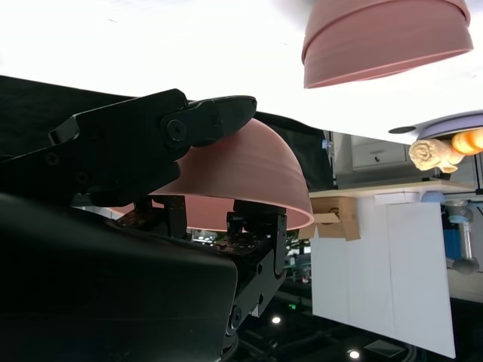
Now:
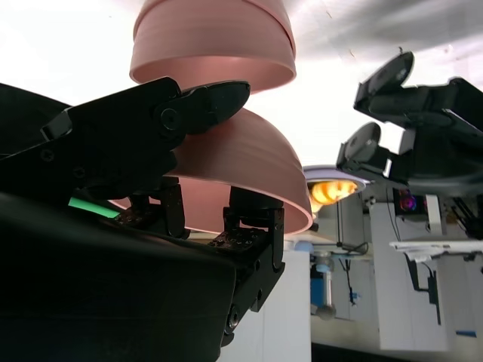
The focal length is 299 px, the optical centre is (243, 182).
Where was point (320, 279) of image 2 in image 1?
[455, 230]
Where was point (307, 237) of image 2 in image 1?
[437, 187]
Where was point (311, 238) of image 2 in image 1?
[441, 188]
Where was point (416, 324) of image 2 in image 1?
out of view
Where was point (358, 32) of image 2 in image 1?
out of view
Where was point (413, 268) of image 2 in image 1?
out of view
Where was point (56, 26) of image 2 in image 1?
[211, 47]
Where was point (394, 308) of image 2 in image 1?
out of view
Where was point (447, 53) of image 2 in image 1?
out of view
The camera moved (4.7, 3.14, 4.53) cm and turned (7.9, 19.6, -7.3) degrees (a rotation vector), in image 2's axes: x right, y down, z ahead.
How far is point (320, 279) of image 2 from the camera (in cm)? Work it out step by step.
Match in image 1: (455, 230)
Lens distortion: small
Without the rotation = (455, 230) rotated by (-7.9, -19.6, 7.3) degrees = (323, 281)
Parallax in x = 323 − 320 = 3 px, too small to triangulate
Depth ≈ 210.2 cm
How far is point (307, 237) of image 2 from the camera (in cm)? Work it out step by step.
Match in image 1: (437, 187)
Lens distortion: small
Without the rotation = (437, 187) rotated by (-7.9, -19.6, 7.3) degrees = (312, 241)
Parallax in x = 312 − 307 = 5 px, too small to triangulate
Depth ≈ 166.5 cm
